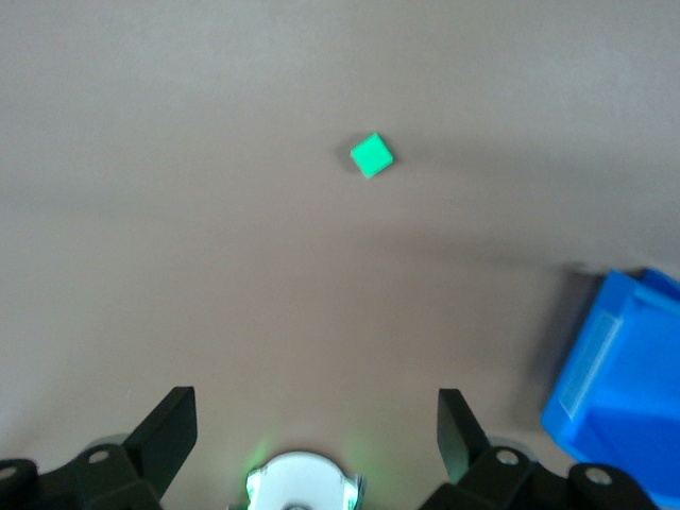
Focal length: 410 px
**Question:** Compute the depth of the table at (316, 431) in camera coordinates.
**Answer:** 64.5 cm

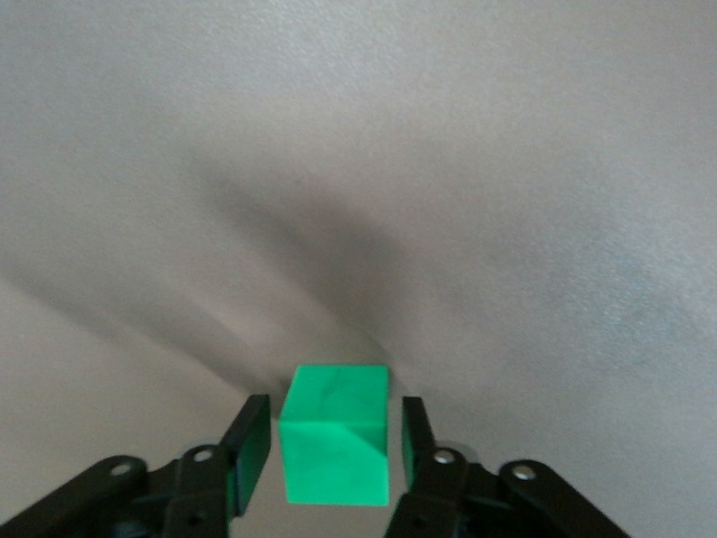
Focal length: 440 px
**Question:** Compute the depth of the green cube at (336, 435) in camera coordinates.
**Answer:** 13.3 cm

